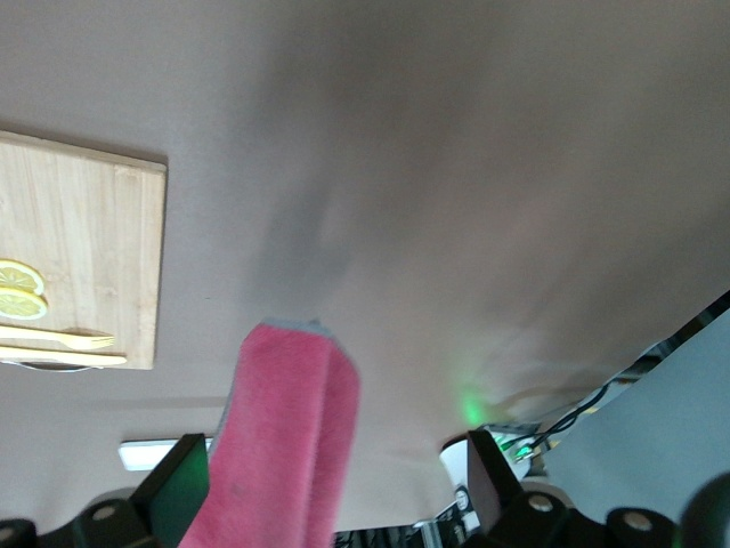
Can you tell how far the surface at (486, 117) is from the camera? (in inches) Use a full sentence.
Along the camera's viewing axis, the surface at (486, 117) is 15.9 in out.
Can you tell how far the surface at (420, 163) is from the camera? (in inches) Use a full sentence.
Along the camera's viewing axis, the surface at (420, 163) is 17.0 in out.
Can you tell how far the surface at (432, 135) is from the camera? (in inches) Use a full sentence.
Along the camera's viewing axis, the surface at (432, 135) is 16.2 in out.
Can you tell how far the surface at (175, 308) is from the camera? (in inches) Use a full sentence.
Along the camera's viewing axis, the surface at (175, 308) is 20.5 in out.
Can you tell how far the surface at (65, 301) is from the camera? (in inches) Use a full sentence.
Along the camera's viewing axis, the surface at (65, 301) is 18.5 in out.
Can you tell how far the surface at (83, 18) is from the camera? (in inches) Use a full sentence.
Along the camera's viewing axis, the surface at (83, 18) is 12.2 in out.
